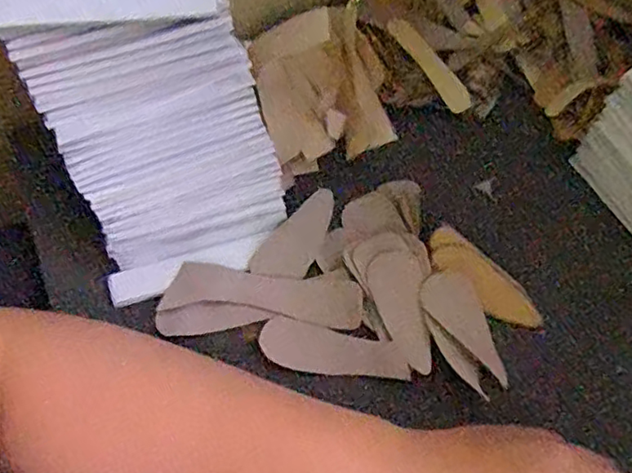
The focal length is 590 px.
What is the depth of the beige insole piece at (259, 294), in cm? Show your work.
Opposite edges: (158, 304), (363, 296)
Actual size ≈ 12.2 cm
Size in the image = √((363 - 158)² + (304 - 296)²) = 205 px
Distance = focal length × actual size / size in the image = 590 × 12.2 / 205 = 35.1 cm
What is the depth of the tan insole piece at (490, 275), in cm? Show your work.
Opposite edges: (432, 234), (538, 327)
Actual size ≈ 8.4 cm
Size in the image = √((538 - 432)² + (327 - 234)²) = 141 px
Distance = focal length × actual size / size in the image = 590 × 8.4 / 141 = 35.1 cm
